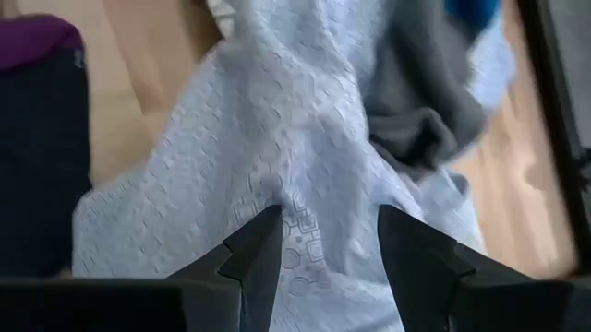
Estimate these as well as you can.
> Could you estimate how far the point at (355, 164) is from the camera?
approx. 11.0 centimeters
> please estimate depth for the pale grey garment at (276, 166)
approx. 10.6 centimeters
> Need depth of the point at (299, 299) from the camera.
approx. 11.7 centimeters
